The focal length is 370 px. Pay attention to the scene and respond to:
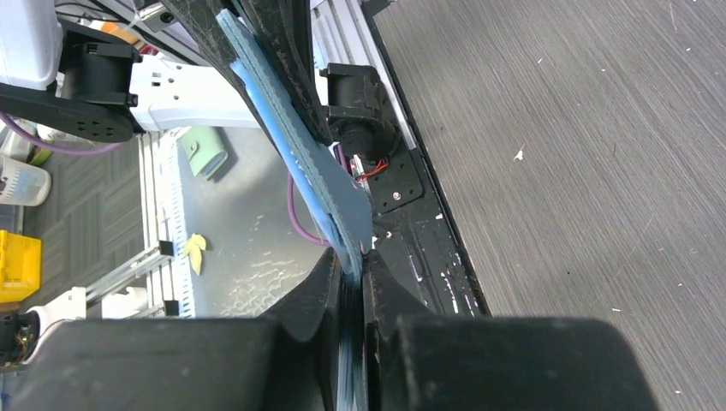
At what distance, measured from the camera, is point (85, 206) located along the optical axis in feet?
8.239

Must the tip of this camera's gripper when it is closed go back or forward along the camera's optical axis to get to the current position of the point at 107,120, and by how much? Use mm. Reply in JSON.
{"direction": "forward", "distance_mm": 197}

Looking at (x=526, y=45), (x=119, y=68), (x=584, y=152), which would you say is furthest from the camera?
(x=526, y=45)

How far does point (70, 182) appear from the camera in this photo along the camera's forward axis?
2695 mm

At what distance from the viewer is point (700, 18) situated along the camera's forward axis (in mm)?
377

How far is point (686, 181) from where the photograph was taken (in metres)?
0.354

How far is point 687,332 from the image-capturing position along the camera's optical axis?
33.1cm

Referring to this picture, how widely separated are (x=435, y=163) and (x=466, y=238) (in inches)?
4.17

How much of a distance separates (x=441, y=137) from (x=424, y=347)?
0.473 meters

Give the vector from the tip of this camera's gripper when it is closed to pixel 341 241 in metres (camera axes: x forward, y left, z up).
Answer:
(-0.031, 0.002, 0.008)

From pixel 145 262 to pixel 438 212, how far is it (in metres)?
0.566

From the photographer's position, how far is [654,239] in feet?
1.169

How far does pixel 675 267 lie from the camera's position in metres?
0.345

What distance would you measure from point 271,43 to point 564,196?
1.254ft

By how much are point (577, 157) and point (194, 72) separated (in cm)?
41.8

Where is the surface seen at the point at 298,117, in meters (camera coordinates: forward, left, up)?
(0.127, 0.021, 0.032)

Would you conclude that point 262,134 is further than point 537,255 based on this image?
Yes

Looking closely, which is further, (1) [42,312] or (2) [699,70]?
(1) [42,312]

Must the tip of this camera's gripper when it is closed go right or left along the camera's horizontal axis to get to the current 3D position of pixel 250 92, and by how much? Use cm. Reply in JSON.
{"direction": "left", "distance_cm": 3.0}

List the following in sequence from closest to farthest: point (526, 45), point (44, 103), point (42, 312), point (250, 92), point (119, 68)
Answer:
point (250, 92) → point (44, 103) → point (119, 68) → point (526, 45) → point (42, 312)

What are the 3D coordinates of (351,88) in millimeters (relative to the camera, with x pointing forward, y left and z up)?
(404, 8, 133)

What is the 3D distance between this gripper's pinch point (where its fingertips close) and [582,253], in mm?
334

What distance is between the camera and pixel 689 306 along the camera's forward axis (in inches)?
13.16

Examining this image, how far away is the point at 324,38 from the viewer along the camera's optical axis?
0.627 meters

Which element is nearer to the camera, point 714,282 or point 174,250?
point 714,282

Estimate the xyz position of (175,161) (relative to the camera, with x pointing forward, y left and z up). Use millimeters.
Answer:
(757, 376, 100)

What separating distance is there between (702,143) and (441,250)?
277mm
